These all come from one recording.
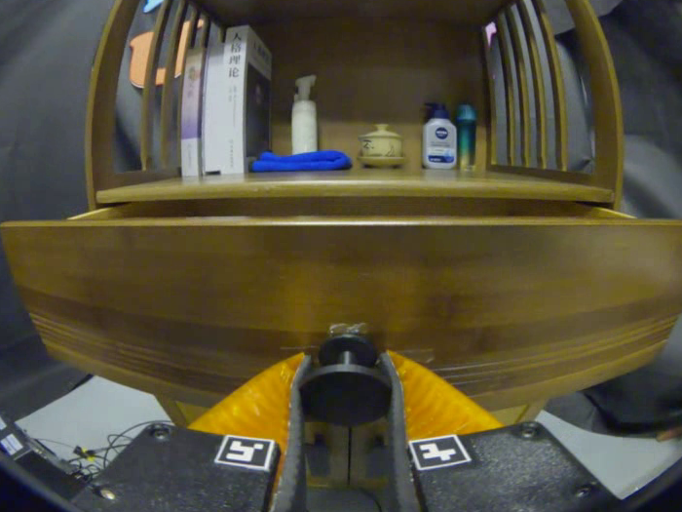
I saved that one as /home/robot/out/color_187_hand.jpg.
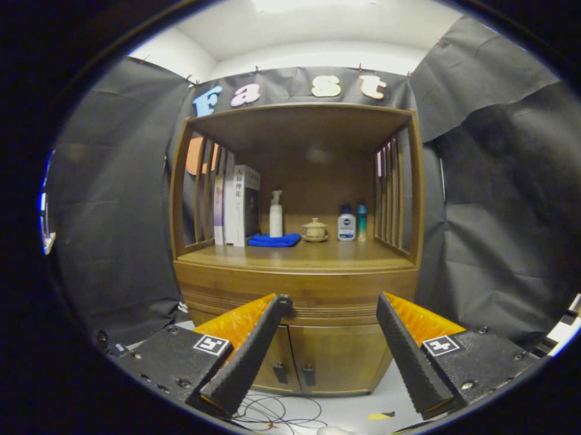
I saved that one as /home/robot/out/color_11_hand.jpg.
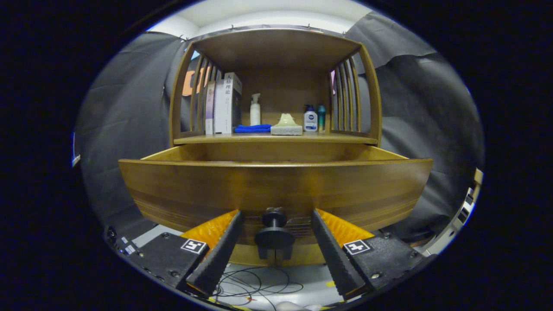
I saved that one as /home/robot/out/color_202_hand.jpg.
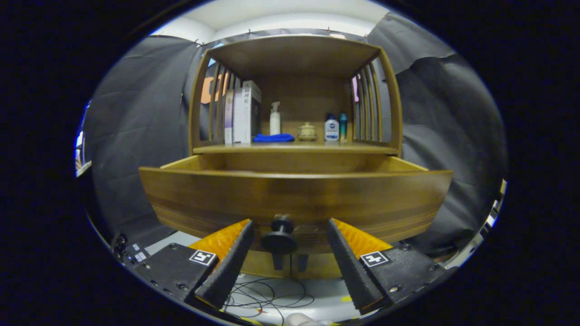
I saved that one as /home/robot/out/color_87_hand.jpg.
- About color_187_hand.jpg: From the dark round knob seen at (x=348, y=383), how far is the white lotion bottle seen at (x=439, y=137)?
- approx. 52.7cm
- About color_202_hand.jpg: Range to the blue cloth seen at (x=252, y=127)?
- approx. 48.4cm
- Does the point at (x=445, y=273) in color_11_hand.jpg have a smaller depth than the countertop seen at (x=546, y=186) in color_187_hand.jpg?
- no
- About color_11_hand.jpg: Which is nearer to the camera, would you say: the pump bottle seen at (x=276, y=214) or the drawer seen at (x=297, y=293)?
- the drawer
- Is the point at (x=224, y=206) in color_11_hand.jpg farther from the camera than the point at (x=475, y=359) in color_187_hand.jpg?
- yes
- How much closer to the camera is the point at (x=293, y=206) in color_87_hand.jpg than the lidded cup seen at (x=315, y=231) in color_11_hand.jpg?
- 47.7cm
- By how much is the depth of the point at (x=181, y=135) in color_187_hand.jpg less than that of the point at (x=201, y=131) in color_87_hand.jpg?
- 58.1cm
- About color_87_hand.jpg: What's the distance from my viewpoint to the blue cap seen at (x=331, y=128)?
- approx. 59.8cm
